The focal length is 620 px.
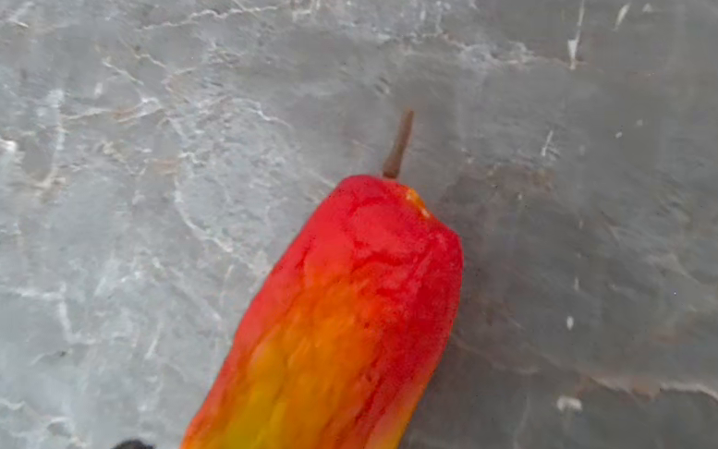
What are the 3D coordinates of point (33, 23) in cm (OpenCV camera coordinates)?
(-9.6, -5.9, 20.3)

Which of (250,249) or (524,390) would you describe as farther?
(250,249)

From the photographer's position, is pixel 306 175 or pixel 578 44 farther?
pixel 306 175

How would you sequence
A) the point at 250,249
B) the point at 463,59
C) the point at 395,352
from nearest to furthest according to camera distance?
1. the point at 395,352
2. the point at 463,59
3. the point at 250,249

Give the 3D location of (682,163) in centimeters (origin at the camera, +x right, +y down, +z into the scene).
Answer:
(6.6, -1.1, 11.7)

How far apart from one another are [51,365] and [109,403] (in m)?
0.022

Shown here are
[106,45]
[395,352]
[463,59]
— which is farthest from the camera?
[106,45]

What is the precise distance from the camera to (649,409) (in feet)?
0.390

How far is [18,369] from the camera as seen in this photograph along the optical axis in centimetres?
19.4

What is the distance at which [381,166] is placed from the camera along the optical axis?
14.7cm

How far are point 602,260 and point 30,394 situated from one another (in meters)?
0.153

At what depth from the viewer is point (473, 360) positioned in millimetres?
136

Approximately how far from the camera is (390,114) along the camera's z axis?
0.147 m

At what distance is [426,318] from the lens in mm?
117

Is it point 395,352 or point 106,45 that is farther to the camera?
point 106,45

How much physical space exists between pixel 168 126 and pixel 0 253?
0.204 feet

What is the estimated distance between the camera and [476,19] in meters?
0.138

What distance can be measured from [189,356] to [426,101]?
0.082m

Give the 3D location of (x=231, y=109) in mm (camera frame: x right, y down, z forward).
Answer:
(-32, -29, 168)

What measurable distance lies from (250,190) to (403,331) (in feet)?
0.214

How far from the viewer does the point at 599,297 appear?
12.4 centimetres

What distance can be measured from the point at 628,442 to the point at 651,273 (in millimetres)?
30

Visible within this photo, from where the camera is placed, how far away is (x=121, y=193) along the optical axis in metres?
0.182
